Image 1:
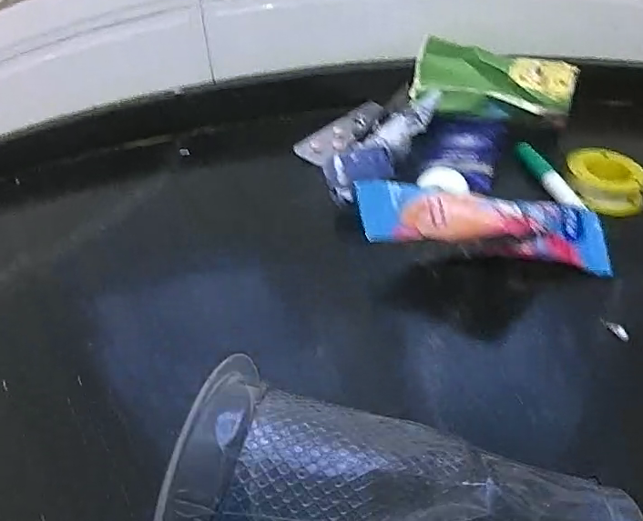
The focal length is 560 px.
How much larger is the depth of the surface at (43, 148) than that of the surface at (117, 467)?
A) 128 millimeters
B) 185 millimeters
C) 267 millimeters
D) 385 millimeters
C
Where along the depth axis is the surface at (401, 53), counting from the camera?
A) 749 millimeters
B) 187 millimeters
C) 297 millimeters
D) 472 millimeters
D
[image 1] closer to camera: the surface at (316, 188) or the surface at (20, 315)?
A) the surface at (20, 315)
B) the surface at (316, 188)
A
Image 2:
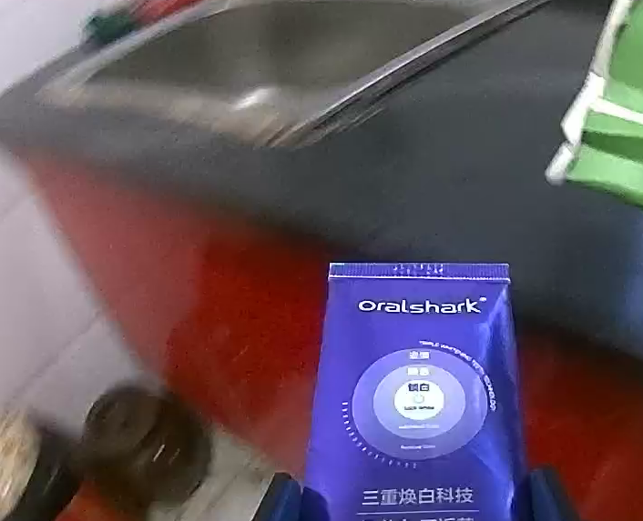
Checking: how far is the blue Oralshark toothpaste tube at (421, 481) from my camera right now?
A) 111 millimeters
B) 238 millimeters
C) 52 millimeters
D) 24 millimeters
A
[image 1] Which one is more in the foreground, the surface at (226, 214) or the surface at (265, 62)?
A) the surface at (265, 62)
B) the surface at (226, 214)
B
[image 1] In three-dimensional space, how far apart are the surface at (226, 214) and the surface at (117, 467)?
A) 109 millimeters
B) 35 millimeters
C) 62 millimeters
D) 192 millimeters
D
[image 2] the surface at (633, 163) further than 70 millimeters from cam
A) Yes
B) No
A
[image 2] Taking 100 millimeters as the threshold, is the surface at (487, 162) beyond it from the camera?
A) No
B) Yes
B
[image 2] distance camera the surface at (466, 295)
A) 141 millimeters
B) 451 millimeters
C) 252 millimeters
A
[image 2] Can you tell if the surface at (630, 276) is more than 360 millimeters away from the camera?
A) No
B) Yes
A
